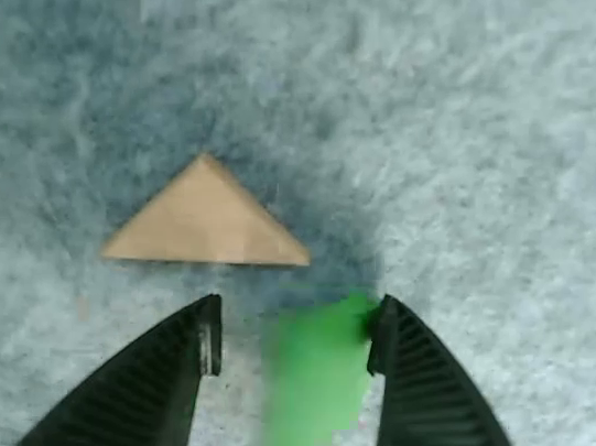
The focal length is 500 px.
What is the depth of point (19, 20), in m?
0.101
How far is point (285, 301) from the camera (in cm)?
12.6
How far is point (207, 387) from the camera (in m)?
0.138
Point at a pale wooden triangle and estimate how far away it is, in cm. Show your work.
Location: (207, 224)
Edge pixels: (205, 261), (210, 157)
Apparent size = √((210 − 205)² + (261 − 157)²) = 104 px
Actual size ≈ 2.4 cm
Distance = focal length × actual size ÷ apparent size = 500 × 2.4 ÷ 104 = 11.5 cm
